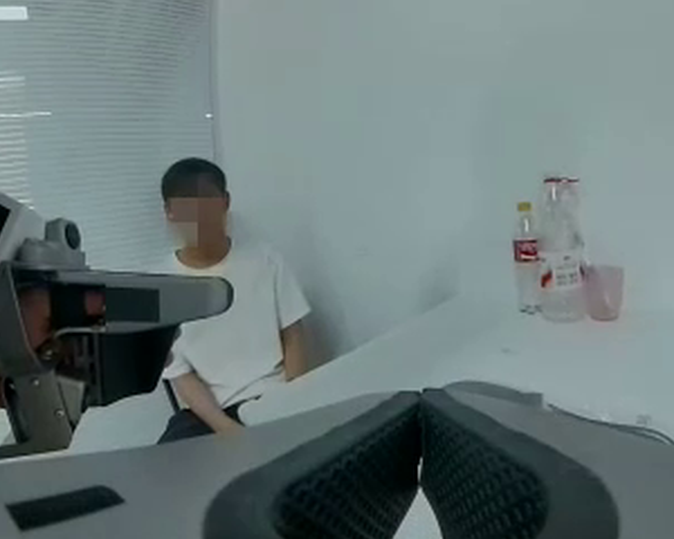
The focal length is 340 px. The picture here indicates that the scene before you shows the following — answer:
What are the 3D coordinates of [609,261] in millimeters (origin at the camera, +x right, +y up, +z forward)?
(529, 1, 530)

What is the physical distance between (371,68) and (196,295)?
34.64 inches

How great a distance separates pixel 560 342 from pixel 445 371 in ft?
0.709

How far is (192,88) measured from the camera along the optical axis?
117.4 cm

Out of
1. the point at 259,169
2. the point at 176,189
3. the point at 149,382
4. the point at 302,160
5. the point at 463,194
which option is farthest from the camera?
the point at 259,169

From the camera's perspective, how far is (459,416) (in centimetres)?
9.0

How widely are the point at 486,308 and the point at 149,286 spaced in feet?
2.363

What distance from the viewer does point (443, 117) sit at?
2.406 feet

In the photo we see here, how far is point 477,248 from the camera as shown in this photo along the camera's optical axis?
0.760 meters

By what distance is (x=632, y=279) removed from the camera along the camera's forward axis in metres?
0.502

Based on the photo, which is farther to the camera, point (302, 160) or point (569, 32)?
point (302, 160)

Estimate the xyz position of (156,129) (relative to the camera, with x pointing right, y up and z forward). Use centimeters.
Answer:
(-66.7, 47.5, 114.0)

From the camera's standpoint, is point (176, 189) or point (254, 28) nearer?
point (176, 189)

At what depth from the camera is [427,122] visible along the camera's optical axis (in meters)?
0.769

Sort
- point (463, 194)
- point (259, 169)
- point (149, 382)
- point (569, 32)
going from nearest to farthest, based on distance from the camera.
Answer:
point (149, 382) → point (569, 32) → point (463, 194) → point (259, 169)

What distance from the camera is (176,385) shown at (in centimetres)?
95.8

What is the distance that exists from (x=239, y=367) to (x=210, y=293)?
85.9cm

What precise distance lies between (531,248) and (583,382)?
1.041 feet

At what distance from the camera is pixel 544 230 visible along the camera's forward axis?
603mm

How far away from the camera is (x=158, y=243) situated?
1.203 metres

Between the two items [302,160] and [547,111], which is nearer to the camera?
[547,111]

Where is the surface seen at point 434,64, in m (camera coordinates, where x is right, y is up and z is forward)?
(0.220, 0.501, 0.709)

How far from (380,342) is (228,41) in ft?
4.214
